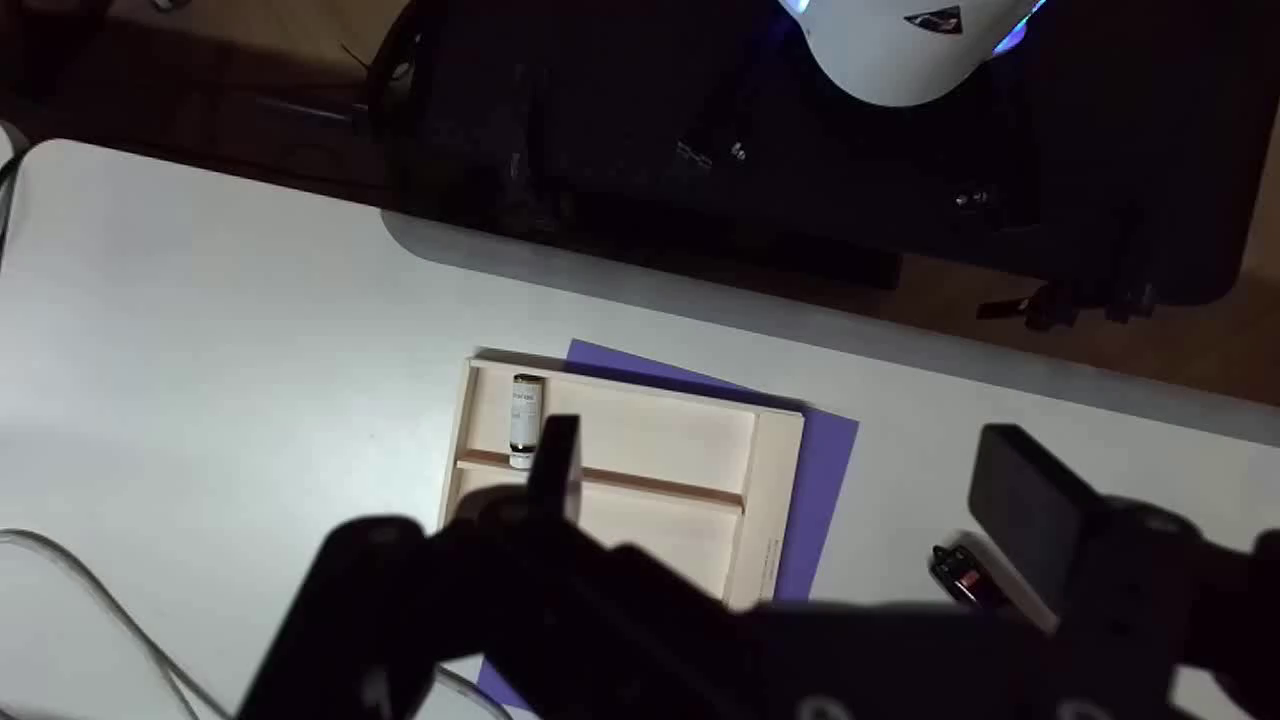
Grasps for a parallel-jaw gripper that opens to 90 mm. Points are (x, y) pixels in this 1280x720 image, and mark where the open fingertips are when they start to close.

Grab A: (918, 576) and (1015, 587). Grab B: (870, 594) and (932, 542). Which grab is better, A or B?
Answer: A

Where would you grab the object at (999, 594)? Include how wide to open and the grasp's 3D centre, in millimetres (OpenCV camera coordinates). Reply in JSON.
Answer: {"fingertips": [[936, 598], [989, 558]], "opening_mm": 55, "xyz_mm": [267, 180, 614]}

